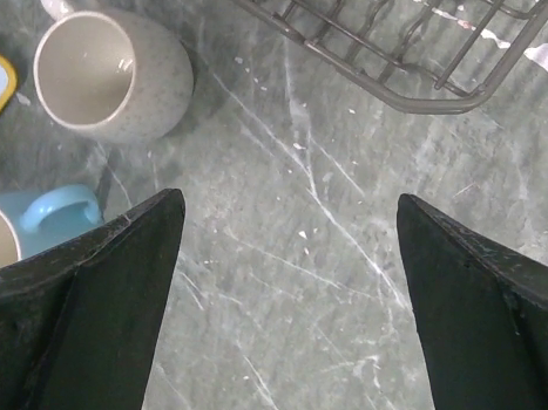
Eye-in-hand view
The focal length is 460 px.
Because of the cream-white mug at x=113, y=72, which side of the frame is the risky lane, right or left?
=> left
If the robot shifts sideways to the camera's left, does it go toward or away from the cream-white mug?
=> toward
